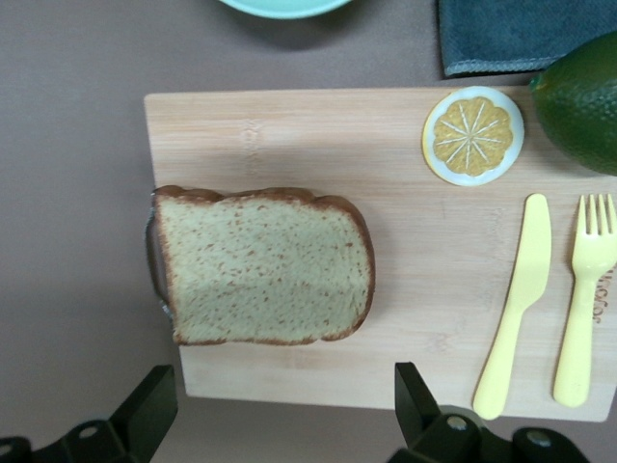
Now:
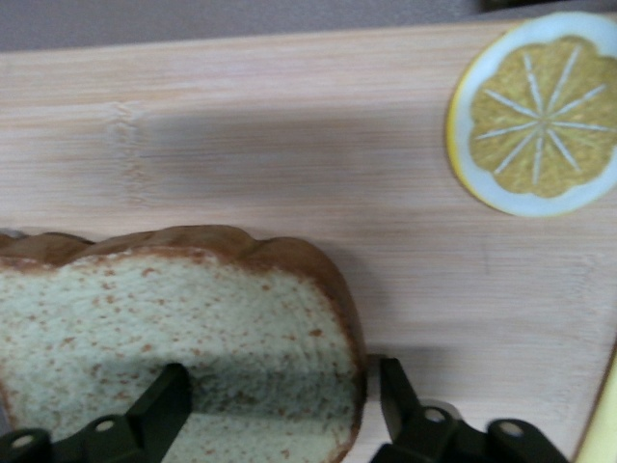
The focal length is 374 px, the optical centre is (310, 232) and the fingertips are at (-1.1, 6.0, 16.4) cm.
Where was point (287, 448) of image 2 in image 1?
[328, 318]
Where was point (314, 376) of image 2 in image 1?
[346, 271]
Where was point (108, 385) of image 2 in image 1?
[226, 275]
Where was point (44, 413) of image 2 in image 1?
[189, 290]
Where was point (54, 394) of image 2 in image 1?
[196, 279]
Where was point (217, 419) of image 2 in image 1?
[288, 300]
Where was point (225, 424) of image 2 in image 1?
[292, 303]
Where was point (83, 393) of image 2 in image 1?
[212, 279]
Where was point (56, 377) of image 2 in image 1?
[199, 268]
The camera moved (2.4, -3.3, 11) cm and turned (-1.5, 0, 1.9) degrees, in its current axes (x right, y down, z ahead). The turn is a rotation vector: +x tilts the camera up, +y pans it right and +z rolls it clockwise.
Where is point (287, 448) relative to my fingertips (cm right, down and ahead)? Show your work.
Match in image 1: (328, 318)
Lens distortion: small
Corrected for the turn = (328, 318) rotated by (1.5, 0, -1.9) degrees = (331, 307)
Shift in y = 307 - 448 = -141 px
Pixels from centre = 307 - 232 = 75 px
Depth = (focal length * move down - pixels from centre * move ahead) / shift = (374 * (-3.3) - 75 * 11) / (-141) = (-1234.2 - 825) / (-141) = -2059.2 / (-141) = 14.6 cm
Right of the camera = (x - centre x) * depth / focal length = (287 - 310) * 14.6 / 374 = -0.9 cm
Down from the camera = (y - centre y) * depth / focal length = (448 - 232) * 14.6 / 374 = 8.4 cm
Offset = (right, down, depth) - fingertips = (-0.9, 8.4, 14.6) - (-1.1, 6.0, 16.4) = (0.2, 2.4, -1.8) cm
Between the fingers? no
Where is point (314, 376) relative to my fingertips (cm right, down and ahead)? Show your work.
Match in image 1: (346, 271)
Lens distortion: small
Corrected for the turn = (346, 271) rotated by (1.5, 0, -1.9) degrees = (347, 260)
Shift in y = 260 - 376 = -116 px
Pixels from centre = 260 - 232 = 28 px
Depth = (focal length * move down - pixels from centre * move ahead) / shift = (374 * (-3.3) - 28 * 11) / (-116) = (-1234.2 - 308) / (-116) = -1542.2 / (-116) = 13.3 cm
Right of the camera = (x - centre x) * depth / focal length = (314 - 310) * 13.3 / 374 = 0.1 cm
Down from the camera = (y - centre y) * depth / focal length = (376 - 232) * 13.3 / 374 = 5.1 cm
Offset = (right, down, depth) - fingertips = (0.1, 5.1, 13.3) - (-1.1, 6.0, 16.4) = (1.2, -0.9, -3.1) cm
Between the fingers? maybe
